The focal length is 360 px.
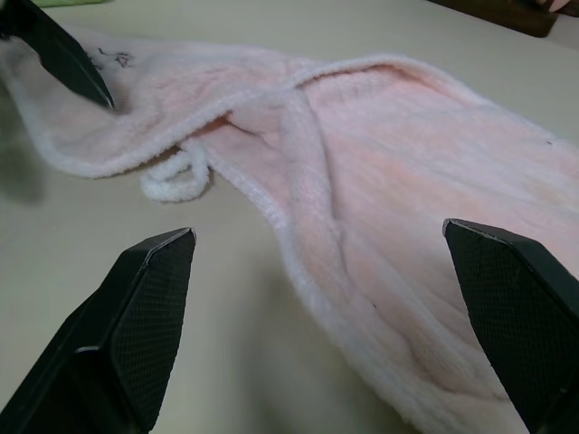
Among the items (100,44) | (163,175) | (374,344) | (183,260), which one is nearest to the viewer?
(183,260)

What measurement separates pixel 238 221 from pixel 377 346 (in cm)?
8.6

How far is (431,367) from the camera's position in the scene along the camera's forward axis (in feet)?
0.42

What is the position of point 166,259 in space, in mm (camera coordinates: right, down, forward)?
(-27, 10, 81)

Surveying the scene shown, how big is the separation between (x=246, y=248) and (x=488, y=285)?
10.6cm

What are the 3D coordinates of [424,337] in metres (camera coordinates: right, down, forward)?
(0.053, 0.046, 0.135)

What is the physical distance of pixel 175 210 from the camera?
18.3 centimetres

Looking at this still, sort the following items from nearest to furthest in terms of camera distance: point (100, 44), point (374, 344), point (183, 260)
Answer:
point (183, 260)
point (374, 344)
point (100, 44)

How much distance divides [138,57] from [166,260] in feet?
0.78

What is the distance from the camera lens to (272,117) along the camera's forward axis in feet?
0.69

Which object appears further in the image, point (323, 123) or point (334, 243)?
point (323, 123)

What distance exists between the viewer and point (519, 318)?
7.0 cm

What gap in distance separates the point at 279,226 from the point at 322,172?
4.1 centimetres

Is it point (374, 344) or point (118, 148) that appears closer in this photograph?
point (374, 344)

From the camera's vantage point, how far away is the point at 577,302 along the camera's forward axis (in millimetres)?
60

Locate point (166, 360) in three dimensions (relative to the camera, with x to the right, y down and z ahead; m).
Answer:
(-0.026, 0.031, 0.078)

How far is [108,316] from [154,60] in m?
0.24

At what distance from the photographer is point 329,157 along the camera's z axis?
0.20 metres

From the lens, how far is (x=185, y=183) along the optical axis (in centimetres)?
18.7

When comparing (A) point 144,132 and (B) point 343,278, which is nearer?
(B) point 343,278

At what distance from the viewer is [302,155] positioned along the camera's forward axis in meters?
0.19

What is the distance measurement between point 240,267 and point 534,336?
11.4 cm

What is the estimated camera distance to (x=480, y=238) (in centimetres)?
8.5
